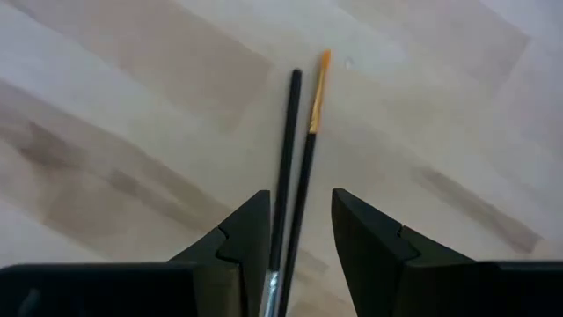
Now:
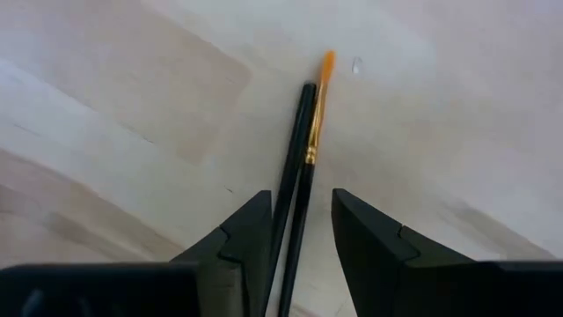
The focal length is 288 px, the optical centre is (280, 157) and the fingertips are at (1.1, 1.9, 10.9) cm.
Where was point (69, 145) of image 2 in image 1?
[129, 116]
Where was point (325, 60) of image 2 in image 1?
[324, 56]
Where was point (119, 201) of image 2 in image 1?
[167, 161]
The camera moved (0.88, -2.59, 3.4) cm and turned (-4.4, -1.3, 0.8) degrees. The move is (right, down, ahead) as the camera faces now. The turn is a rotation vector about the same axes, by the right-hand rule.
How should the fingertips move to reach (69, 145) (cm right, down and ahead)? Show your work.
Same point in image 1: (129, 116)
Lens distortion: small
With the camera's turn undone = (129, 116) rotated by (4.4, 1.3, -0.8) degrees = (135, 96)
Shift in x = 135 - 69 = 66 px
Pixels from centre = 135 - 280 = -145 px
Depth = (focal length × move right - pixels from centre × move ahead) / shift = (288 × 0.88 - (-145) × 3.4) / 66 = (253.44 - (-493)) / 66 = 746.44 / 66 = 11.3 cm
Right of the camera = (x - centre x) × depth / focal length = (69 - 280) × 11.3 / 288 = -8.3 cm
Down from the camera = (y - centre y) × depth / focal length = (145 - 157) × 11.3 / 288 = -0.5 cm
Offset = (right, down, depth) - fingertips = (-8.3, -0.5, 11.3) - (1.1, 1.9, 10.9) = (-9.4, -2.4, 0.4) cm
If I closed now, would that point be between the fingertips? no
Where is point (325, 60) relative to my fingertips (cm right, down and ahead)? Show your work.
Same point in image 1: (324, 56)
Lens distortion: small
With the camera's turn undone = (324, 56) rotated by (4.4, 1.3, -0.8) degrees = (331, 29)
Shift in y = 29 - 60 = -31 px
Pixels from centre = 29 - 157 = -128 px
Depth = (focal length × move down - pixels from centre × move ahead) / shift = (288 × (-2.59) - (-128) × 3.4) / (-31) = (-745.92 - (-435.2)) / (-31) = -310.72 / (-31) = 10.0 cm
Right of the camera = (x - centre x) × depth / focal length = (325 - 280) × 10.0 / 288 = 1.6 cm
Down from the camera = (y - centre y) × depth / focal length = (60 - 157) × 10.0 / 288 = -3.4 cm
Offset = (right, down, depth) - fingertips = (1.6, -3.4, 10.0) - (1.1, 1.9, 10.9) = (0.5, -5.3, -0.9) cm
If I closed now, would that point be between the fingertips? no
